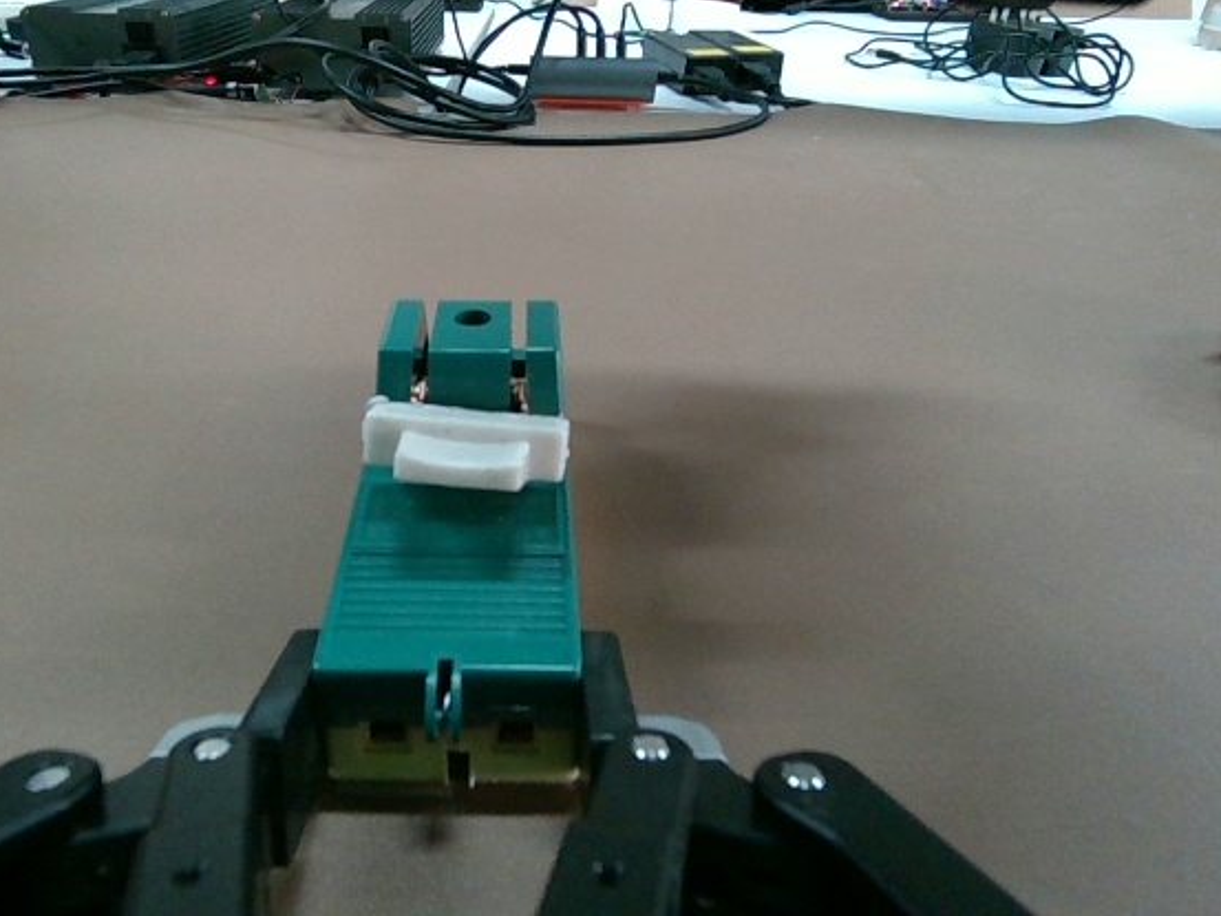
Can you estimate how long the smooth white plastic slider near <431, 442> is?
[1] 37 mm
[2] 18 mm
1
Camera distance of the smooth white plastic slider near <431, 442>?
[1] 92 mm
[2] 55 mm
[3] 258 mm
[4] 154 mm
4
